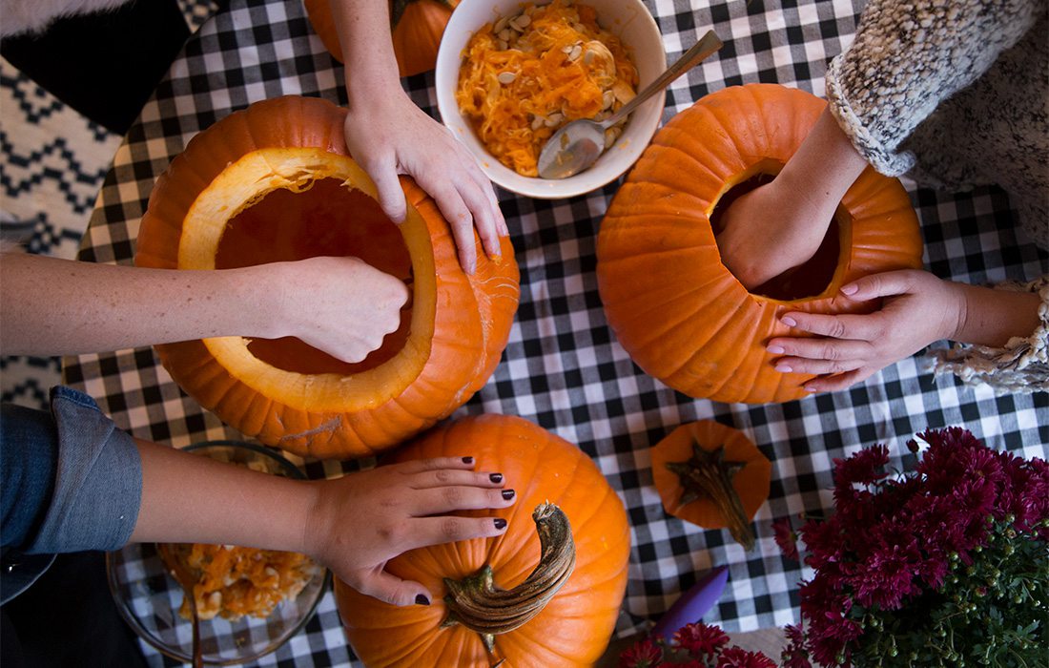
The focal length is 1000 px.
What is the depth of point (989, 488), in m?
0.728
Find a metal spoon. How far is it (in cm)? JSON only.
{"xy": [591, 134], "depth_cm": 83.0}
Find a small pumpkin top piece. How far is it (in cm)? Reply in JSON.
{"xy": [711, 477], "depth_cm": 88.5}
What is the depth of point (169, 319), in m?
0.669
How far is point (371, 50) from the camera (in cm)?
76.9
